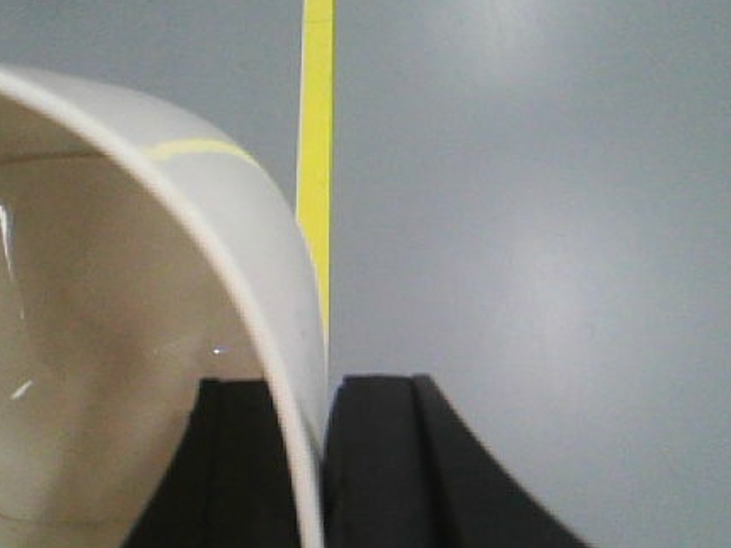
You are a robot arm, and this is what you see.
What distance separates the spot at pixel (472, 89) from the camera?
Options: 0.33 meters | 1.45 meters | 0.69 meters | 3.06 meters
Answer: 1.45 meters
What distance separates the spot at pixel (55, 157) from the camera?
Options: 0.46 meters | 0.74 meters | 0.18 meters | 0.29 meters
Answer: 0.18 meters
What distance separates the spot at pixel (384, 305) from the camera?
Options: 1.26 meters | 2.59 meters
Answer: 1.26 meters
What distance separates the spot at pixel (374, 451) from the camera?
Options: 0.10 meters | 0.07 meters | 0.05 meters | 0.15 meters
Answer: 0.10 meters
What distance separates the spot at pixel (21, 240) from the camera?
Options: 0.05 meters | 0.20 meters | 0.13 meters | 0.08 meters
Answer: 0.20 meters
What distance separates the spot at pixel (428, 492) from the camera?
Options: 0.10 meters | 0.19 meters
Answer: 0.10 meters
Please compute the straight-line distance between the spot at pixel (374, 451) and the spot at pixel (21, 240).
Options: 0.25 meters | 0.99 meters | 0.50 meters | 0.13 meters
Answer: 0.13 meters
